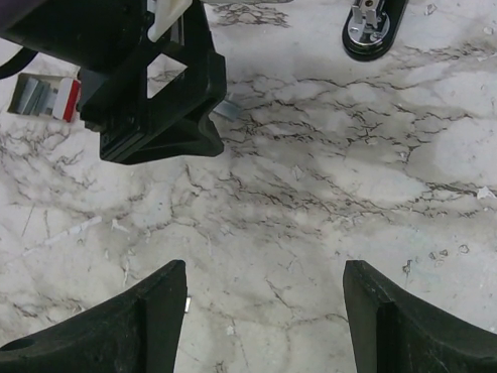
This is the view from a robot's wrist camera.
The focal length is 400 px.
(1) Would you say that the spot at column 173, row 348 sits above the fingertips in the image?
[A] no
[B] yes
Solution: [A] no
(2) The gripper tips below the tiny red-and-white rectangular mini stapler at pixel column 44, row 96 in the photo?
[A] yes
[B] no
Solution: [A] yes
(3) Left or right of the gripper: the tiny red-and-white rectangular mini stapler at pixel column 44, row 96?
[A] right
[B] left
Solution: [B] left
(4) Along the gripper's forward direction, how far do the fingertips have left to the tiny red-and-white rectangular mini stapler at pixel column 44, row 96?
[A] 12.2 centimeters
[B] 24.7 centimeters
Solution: [B] 24.7 centimeters
